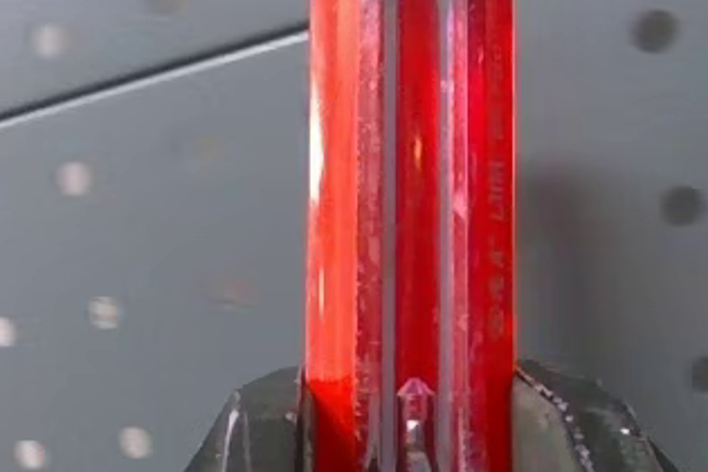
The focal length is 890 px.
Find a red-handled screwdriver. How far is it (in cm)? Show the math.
Position in the image: (410, 360)
Opposite edges: (304, 371), (513, 371)
Span in pixels = 513 - 304 = 209 px
True span: about 2.2 cm
Depth = focal length * true span / span in pixels = 890 * 2.2 / 209 = 9.4 cm
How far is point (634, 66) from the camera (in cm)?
12.2
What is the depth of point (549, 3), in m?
0.125
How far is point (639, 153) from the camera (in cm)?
12.3
